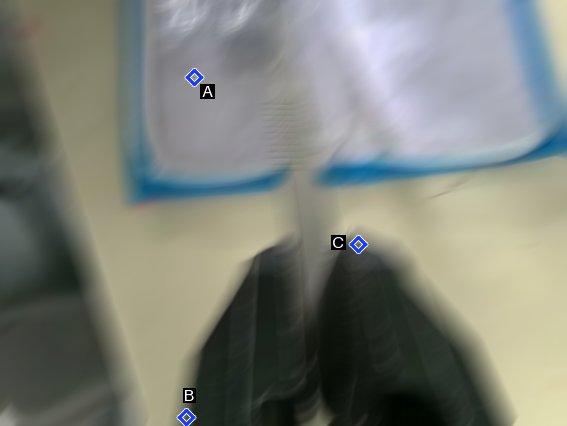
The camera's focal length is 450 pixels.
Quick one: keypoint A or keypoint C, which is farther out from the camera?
Keypoint A
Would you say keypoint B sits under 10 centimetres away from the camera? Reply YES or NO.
YES
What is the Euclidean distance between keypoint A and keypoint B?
16.4 centimetres
